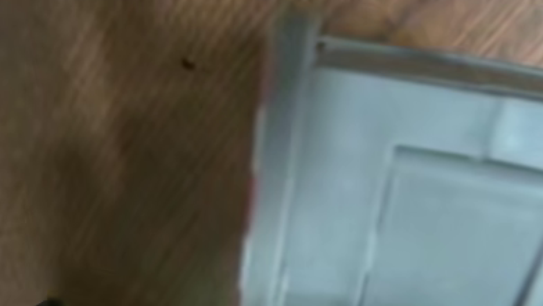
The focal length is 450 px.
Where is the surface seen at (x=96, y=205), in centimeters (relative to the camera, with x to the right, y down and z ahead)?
(-5.2, 1.6, 13.5)

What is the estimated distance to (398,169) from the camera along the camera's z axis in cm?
5.7

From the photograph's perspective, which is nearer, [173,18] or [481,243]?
[481,243]

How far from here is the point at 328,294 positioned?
6.3 cm

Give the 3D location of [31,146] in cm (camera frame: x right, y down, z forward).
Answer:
(-7.1, -0.2, 13.5)

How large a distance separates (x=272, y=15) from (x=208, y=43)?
0.018m

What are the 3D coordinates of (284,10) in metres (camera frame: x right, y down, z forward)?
(0.003, -0.033, 0.106)

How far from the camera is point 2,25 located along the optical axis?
125 millimetres

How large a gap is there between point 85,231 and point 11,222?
2.6 cm

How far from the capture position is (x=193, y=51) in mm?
114

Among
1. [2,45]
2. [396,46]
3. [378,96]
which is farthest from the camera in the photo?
[2,45]

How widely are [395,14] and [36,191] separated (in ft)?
0.378

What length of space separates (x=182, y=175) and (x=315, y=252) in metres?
0.071

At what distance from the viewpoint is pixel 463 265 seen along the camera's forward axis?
0.194ft

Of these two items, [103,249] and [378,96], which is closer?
[378,96]

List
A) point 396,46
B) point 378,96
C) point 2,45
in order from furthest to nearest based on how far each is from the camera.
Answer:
1. point 2,45
2. point 396,46
3. point 378,96

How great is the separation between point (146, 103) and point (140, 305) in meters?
0.066

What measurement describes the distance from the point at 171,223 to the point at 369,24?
7.7 cm

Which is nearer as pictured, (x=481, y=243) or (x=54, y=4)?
(x=481, y=243)

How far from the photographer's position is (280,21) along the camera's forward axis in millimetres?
106

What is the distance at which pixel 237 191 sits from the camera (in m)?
0.123

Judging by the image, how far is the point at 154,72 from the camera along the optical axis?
0.388 ft

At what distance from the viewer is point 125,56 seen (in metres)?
0.119
